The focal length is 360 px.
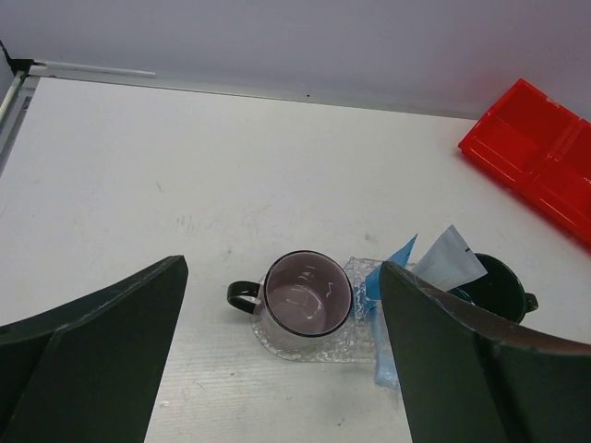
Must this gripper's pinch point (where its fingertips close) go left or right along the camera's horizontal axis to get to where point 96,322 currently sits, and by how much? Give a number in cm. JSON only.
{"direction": "left", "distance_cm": 4.1}

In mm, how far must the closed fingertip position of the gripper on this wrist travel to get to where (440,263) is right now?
234

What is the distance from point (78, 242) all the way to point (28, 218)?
0.070 m

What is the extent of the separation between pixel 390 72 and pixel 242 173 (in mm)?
321

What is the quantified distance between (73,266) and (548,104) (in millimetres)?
766

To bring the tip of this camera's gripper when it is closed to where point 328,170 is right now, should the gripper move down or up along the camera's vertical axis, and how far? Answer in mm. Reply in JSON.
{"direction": "up", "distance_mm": 101}

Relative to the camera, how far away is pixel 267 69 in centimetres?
60.7

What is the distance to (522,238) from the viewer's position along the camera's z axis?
55.4cm

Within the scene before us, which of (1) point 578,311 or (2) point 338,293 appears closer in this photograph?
(2) point 338,293

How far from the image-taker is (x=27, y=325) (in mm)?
78

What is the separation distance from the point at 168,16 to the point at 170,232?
0.316 m

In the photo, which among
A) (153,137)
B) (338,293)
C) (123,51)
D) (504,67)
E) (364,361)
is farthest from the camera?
(504,67)

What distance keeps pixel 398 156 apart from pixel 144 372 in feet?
1.815

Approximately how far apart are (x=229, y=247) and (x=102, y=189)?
183mm

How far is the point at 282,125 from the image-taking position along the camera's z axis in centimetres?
58.1

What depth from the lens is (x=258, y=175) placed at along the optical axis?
20.66 inches

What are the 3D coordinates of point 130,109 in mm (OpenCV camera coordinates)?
(-245, -175, 543)

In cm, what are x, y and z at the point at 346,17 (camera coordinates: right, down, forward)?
(7.8, -30.6, 53.0)

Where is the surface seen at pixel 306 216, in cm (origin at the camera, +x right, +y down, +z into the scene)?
(1.7, -1.3, 50.5)

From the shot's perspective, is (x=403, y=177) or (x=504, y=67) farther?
(x=504, y=67)

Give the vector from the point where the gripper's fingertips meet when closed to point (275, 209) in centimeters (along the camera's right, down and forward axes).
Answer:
(-2.0, -3.9, 35.2)

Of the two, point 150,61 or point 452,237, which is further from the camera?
point 150,61

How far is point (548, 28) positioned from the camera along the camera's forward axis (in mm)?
559

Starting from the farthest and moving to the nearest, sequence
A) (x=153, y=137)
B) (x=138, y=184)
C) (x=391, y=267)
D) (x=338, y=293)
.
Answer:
(x=153, y=137), (x=138, y=184), (x=338, y=293), (x=391, y=267)

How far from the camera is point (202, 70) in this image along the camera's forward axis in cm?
60.0

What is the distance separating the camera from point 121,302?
96 mm

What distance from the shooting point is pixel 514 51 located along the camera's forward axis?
593 mm
